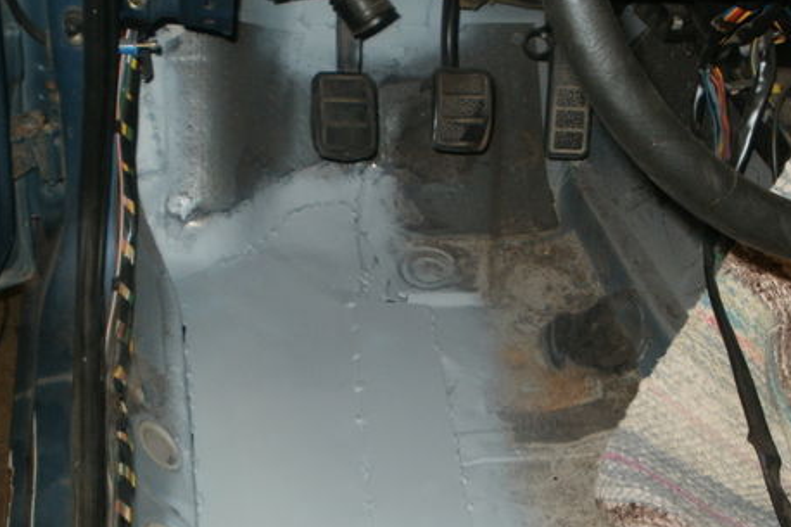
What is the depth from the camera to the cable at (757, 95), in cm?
87.0
